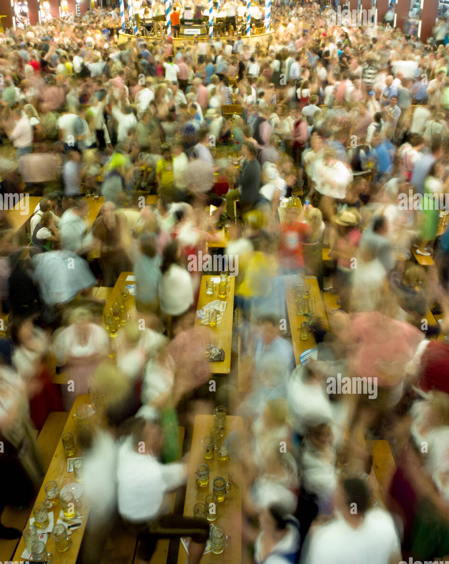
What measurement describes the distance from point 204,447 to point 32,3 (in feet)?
85.7

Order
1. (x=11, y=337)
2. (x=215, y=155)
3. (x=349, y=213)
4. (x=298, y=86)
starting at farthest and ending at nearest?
1. (x=298, y=86)
2. (x=215, y=155)
3. (x=349, y=213)
4. (x=11, y=337)

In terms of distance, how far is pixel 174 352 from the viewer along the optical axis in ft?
10.5

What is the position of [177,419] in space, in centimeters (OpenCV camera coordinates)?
(-31, 90, 347)

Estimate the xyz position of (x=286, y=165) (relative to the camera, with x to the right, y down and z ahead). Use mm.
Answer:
(637, -1204, 5492)

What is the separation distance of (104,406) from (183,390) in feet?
1.57

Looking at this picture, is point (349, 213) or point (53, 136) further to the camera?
point (53, 136)

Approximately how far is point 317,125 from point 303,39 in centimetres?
807

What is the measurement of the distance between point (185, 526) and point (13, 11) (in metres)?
24.7

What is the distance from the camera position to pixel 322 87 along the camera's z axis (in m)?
8.97

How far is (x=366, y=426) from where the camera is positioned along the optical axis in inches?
126

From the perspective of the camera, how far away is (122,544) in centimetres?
270

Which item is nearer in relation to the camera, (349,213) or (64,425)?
(64,425)

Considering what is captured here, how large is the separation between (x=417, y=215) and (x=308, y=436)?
9.88ft

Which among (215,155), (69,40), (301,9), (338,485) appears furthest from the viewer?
(301,9)

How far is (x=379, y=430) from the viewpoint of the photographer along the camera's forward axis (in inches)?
128

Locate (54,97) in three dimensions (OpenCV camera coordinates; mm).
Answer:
(-2401, -2603, 7442)

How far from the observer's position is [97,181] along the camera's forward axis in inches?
252

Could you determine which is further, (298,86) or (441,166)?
(298,86)

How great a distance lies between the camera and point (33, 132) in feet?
22.5

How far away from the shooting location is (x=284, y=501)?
2320mm

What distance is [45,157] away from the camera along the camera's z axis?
5.75m

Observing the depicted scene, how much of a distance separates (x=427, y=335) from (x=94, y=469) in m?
2.36
